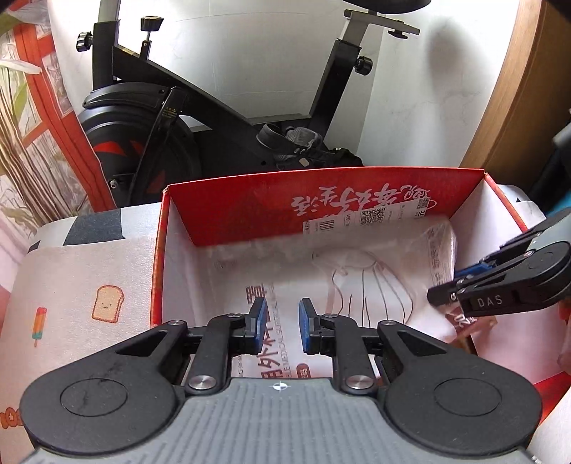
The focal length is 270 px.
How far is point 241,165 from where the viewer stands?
0.760m

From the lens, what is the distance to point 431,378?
0.055 meters

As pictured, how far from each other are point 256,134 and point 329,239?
0.524m

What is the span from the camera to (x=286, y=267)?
8.94 inches

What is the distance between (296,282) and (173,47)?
0.876m

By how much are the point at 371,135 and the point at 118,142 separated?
35.96 inches

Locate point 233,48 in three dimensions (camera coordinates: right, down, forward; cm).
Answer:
(-15.7, -63.3, 69.7)

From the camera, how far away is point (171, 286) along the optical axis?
14.9 centimetres

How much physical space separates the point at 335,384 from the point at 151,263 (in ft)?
0.916

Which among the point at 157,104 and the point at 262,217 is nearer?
the point at 262,217

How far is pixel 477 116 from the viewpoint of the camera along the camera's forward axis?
1.426 ft

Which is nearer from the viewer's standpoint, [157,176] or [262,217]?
[262,217]

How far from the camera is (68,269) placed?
0.885 ft

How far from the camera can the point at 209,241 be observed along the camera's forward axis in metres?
0.221

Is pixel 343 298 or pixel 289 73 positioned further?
pixel 289 73

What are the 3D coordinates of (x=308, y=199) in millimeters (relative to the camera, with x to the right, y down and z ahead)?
(21, -32, 205)

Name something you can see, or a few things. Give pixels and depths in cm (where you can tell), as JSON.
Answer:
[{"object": "wooden panel", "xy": [517, 107]}, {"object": "exercise bike", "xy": [213, 117], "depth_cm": 62.3}, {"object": "white cloth", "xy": [89, 278], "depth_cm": 26.6}, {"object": "open red cardboard box", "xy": [249, 213], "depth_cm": 20.5}]

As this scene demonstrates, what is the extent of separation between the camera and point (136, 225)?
0.320 m
